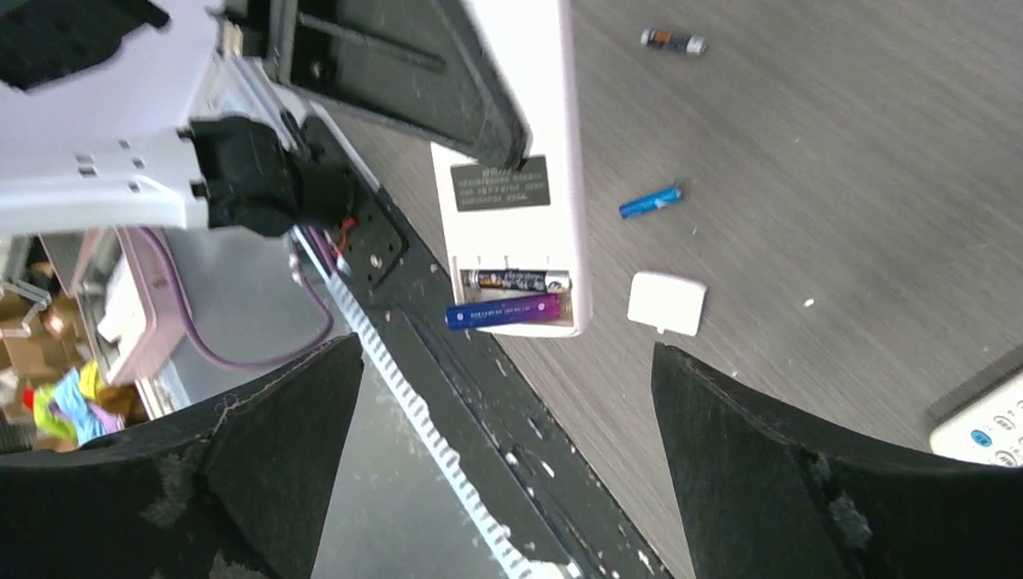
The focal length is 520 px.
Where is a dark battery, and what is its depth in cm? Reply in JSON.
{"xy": [544, 282], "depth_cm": 19.0}
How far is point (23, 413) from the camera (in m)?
2.806
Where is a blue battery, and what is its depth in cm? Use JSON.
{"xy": [666, 198], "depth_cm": 34.1}
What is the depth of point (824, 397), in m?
0.305
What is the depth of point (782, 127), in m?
0.310
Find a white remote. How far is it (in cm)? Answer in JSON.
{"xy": [978, 437], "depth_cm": 24.9}
